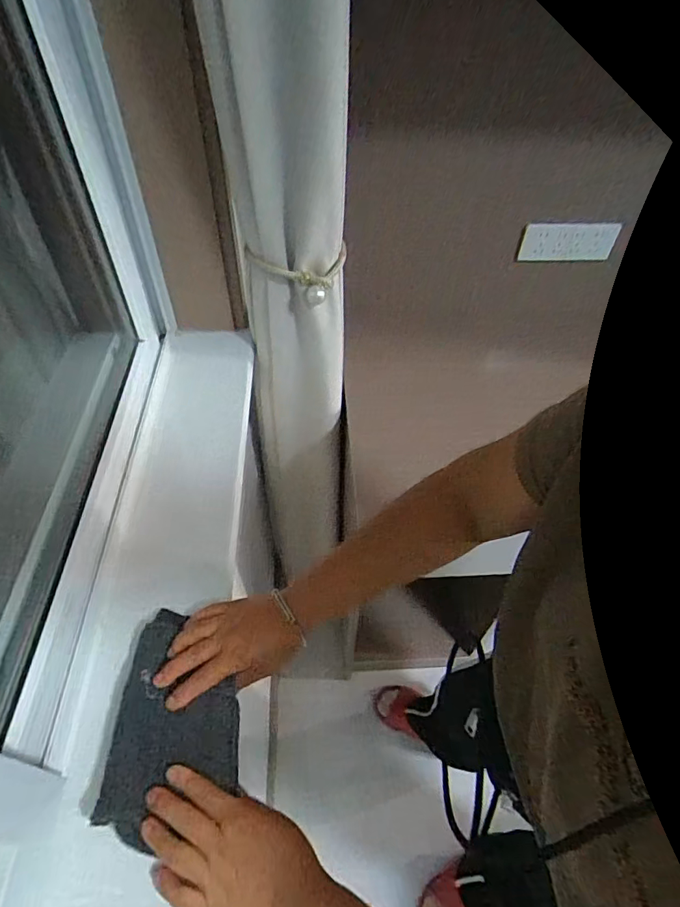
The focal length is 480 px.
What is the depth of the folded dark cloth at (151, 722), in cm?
46.7
